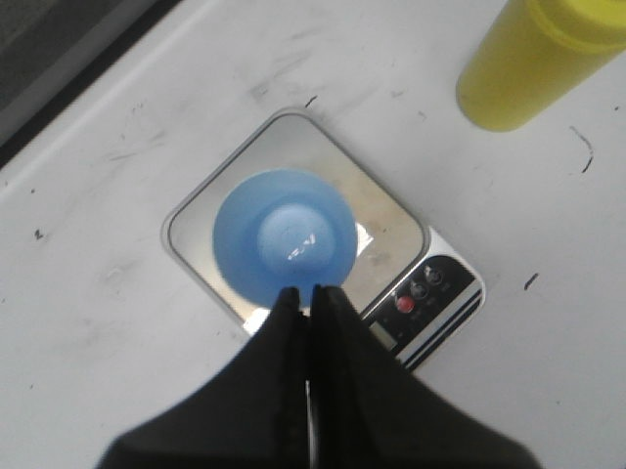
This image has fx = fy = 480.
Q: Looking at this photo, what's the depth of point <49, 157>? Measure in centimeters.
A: 37.7 cm.
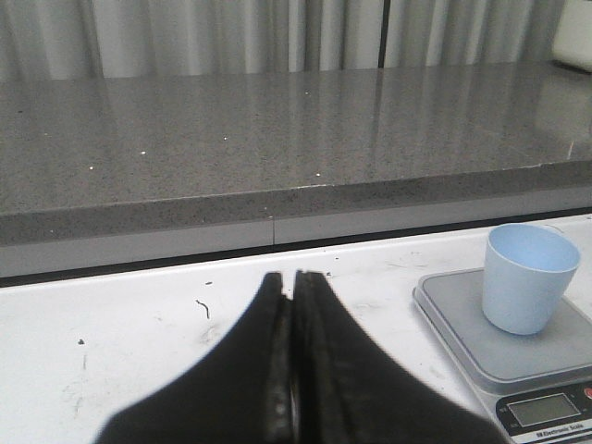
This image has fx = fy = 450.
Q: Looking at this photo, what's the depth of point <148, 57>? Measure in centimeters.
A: 110.6 cm.
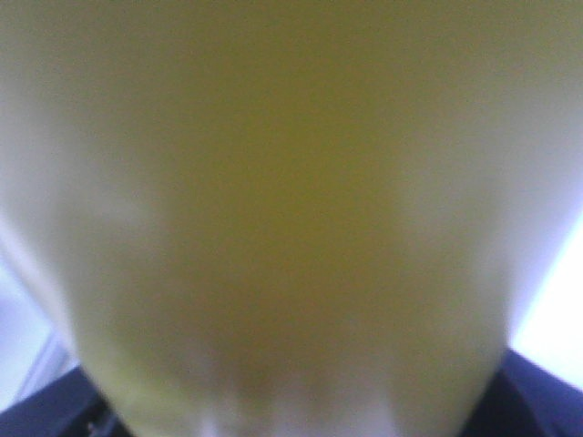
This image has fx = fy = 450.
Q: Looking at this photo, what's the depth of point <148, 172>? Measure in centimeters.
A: 6.1 cm.
